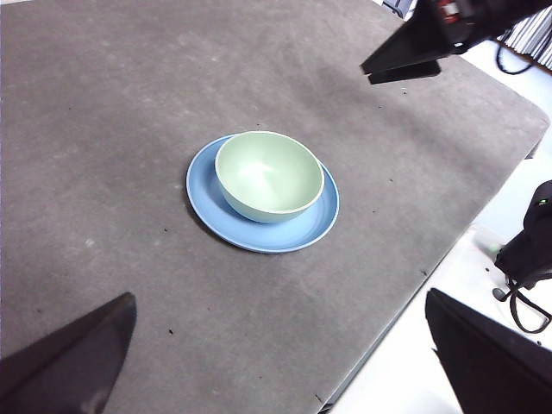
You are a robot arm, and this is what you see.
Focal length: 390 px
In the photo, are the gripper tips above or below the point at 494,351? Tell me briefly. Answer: In the photo, the gripper tips are above the point at 494,351.
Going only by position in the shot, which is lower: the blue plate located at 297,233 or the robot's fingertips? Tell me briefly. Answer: In the shot, the robot's fingertips appear lower than the blue plate located at 297,233.
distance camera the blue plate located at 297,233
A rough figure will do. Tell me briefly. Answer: Maybe 49 centimeters.
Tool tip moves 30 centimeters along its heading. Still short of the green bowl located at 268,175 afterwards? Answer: Yep
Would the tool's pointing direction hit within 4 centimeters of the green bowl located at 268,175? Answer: Nope
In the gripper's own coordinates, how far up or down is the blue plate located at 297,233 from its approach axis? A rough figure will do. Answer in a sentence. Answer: Shift 13 centimeters down.
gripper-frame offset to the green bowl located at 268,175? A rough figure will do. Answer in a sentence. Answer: It's 2 centimeters left, 8 centimeters down and 41 centimeters forward.
